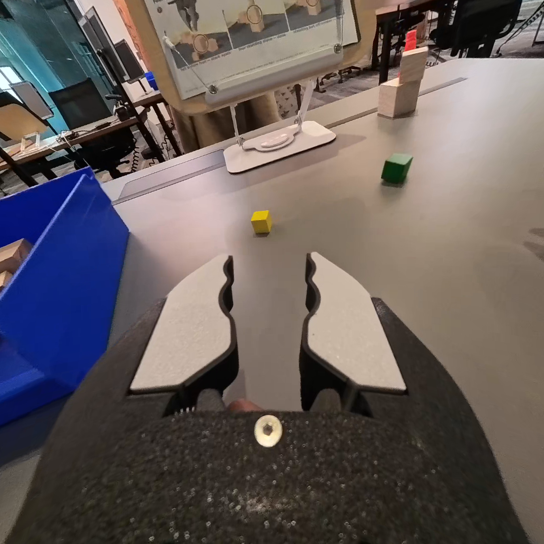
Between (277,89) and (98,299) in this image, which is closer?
(98,299)

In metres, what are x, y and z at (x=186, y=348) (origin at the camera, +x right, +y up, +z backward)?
(-0.027, -0.024, -0.071)

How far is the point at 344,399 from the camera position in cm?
6.5

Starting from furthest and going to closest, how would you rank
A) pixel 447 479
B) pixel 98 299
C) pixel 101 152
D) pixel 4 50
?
pixel 4 50 → pixel 101 152 → pixel 98 299 → pixel 447 479

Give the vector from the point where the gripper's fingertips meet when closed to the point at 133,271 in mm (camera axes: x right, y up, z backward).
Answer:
(-186, -8, -164)

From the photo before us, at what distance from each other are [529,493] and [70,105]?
3.473 meters

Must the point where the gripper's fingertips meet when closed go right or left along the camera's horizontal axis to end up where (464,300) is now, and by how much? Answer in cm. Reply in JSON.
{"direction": "right", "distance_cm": 15.0}

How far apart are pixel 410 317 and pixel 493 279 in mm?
75

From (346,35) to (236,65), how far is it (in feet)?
0.562

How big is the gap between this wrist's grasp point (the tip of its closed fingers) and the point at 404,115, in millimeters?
496

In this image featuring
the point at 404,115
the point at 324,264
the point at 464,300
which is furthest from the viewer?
the point at 404,115

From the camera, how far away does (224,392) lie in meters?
0.172

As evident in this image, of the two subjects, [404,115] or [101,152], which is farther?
[101,152]

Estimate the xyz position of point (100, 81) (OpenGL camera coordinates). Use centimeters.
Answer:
(-329.1, 366.1, -437.8)

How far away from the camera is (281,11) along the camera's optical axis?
326 millimetres

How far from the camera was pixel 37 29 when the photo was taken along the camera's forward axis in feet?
12.916

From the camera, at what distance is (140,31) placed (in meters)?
0.319

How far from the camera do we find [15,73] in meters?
4.143

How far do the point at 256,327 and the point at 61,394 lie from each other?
15.6cm

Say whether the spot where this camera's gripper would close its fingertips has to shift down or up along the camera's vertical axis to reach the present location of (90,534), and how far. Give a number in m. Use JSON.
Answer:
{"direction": "down", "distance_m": 0.052}

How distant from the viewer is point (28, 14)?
3833mm

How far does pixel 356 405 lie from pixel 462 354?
0.453ft

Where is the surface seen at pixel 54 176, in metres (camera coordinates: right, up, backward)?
(-2.135, 0.939, -2.241)

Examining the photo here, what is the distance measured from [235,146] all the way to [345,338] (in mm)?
586

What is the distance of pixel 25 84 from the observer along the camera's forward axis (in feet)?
7.510

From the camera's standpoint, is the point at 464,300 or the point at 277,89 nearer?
the point at 464,300

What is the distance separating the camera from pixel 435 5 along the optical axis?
190.2cm
